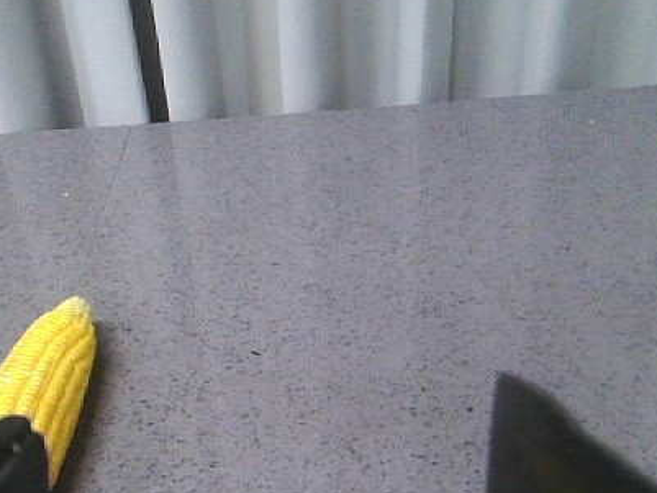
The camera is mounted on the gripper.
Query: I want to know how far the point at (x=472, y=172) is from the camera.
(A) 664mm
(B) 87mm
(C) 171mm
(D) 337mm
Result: A
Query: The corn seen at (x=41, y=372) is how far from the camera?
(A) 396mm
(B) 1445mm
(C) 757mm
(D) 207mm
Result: A
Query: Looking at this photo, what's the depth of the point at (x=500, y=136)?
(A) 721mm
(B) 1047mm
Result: A
